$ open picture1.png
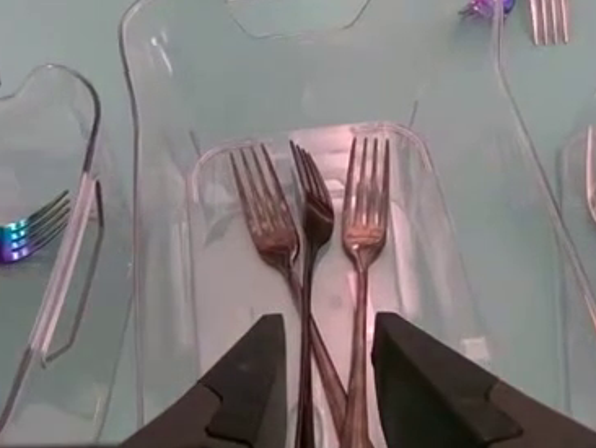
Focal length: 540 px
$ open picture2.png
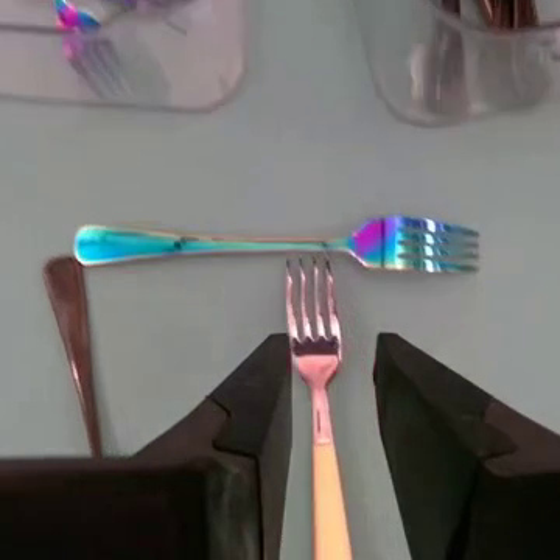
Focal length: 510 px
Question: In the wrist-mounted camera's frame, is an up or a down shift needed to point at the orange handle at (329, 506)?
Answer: As shown by the wrist cam, the gripper reaches the orange handle at (329, 506) in aim by moving down.

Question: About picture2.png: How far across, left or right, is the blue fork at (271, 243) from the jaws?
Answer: Compared with the fingertips, the blue fork at (271, 243) sits off to the side by 1.6 cm to the left.

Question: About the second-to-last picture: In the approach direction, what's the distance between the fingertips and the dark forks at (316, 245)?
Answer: Ignoring sideways offset, the dark forks at (316, 245) are ahead of the fingertips along the gripper's pointing direction by 18.2 cm.

